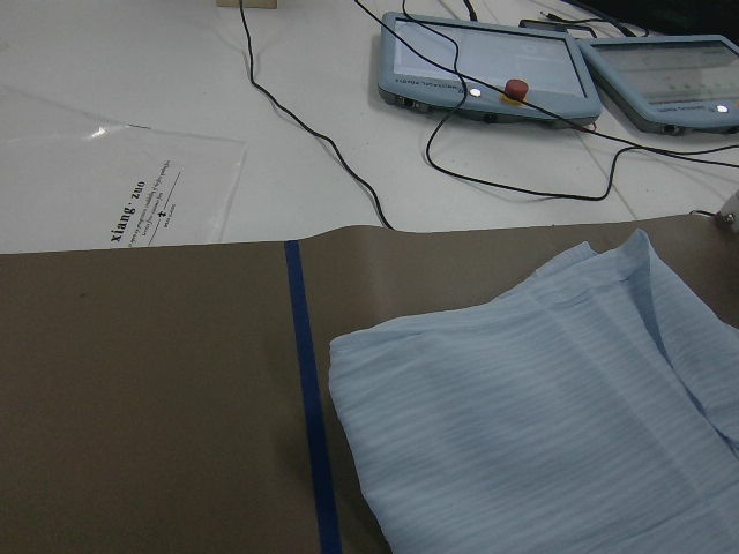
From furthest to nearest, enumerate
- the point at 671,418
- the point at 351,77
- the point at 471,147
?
1. the point at 351,77
2. the point at 471,147
3. the point at 671,418

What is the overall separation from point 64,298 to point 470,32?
0.689 m

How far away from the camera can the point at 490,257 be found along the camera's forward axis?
1.338 feet

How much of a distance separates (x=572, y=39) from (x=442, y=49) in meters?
0.217

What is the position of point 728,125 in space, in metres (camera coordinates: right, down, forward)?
(0.494, -0.214, 0.737)

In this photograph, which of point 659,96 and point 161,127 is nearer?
point 161,127

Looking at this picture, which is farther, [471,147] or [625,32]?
[625,32]

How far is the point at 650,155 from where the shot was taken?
70.6 cm

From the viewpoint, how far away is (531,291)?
1.206 feet

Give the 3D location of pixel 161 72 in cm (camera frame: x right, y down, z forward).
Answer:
(-27.1, -27.0, 69.6)

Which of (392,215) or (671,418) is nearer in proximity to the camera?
(671,418)

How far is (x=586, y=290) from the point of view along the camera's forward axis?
38.1 centimetres

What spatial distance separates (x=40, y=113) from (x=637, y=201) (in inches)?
27.18

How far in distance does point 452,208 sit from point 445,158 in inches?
3.41

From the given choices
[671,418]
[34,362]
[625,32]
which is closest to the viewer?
[34,362]

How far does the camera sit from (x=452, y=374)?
303 millimetres

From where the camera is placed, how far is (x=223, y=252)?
1.235 ft

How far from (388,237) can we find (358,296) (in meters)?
0.059

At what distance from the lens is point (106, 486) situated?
269mm

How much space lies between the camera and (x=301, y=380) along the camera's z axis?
0.322 metres

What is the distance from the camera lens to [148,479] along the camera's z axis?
0.898 feet

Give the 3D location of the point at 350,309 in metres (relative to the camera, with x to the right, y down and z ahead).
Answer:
(-0.013, 0.020, 0.359)

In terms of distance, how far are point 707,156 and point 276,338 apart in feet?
2.202
